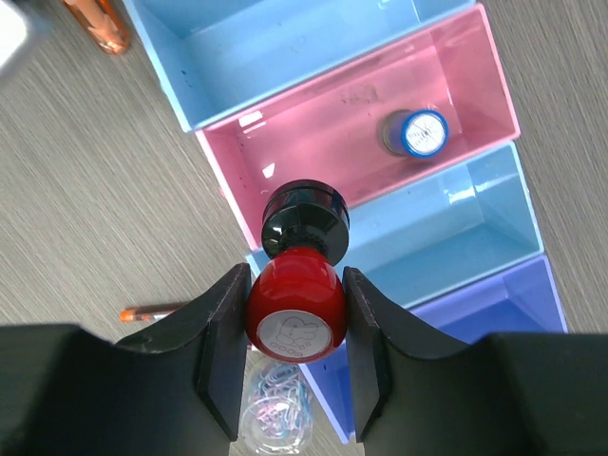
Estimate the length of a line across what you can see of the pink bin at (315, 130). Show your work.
Real size ≈ 16.6 cm
Opposite edges: (223, 192), (501, 69)
Size in the image = √((501 - 223)² + (192 - 69)²) = 304 px
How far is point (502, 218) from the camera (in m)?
0.253
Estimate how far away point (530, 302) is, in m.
0.263
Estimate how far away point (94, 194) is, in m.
0.284
